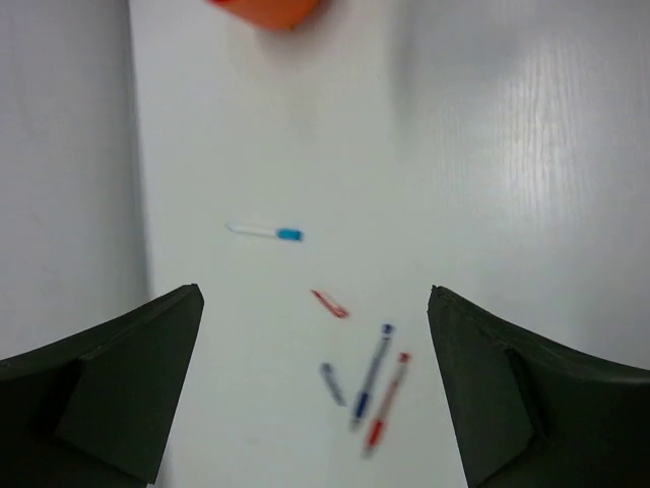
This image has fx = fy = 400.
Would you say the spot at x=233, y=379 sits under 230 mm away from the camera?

nope

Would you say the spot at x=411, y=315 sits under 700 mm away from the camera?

yep

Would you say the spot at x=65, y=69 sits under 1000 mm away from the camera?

yep

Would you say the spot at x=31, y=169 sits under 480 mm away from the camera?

nope

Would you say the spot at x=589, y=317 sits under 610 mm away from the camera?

yep

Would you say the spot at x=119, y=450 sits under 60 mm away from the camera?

nope

